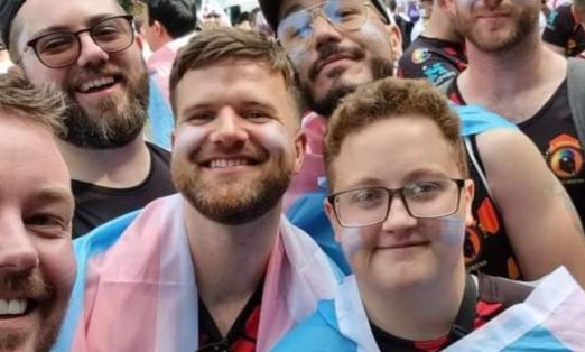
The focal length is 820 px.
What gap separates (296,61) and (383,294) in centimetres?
111

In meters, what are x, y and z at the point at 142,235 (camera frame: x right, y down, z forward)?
(-0.41, 0.16, 2.30)

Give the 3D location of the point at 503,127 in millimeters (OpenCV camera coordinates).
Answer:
(595, -138, 2259)

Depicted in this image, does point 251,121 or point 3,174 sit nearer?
point 3,174

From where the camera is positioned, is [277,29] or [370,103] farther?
[277,29]

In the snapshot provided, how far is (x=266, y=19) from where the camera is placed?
310 cm

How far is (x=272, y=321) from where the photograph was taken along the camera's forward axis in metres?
2.17

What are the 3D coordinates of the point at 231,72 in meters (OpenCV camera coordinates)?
(-0.16, -0.28, 2.25)

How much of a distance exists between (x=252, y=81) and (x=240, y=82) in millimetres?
34

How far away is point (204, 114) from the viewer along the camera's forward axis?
7.34 feet

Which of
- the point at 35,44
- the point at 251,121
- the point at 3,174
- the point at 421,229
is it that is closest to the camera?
the point at 3,174

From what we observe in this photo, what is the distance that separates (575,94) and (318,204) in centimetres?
89

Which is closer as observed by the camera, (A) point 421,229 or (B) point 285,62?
(A) point 421,229

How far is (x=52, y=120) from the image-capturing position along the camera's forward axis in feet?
5.49

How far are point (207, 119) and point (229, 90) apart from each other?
97 mm

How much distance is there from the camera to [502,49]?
2673 mm

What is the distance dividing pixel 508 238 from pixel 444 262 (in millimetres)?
482

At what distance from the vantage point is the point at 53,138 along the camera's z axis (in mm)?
1666

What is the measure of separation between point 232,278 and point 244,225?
161 millimetres

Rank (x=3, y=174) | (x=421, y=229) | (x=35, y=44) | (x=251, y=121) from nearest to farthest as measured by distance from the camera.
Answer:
(x=3, y=174)
(x=421, y=229)
(x=251, y=121)
(x=35, y=44)

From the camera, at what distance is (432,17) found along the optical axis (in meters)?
5.57

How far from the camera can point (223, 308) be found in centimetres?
227

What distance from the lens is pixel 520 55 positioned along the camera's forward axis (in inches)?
105
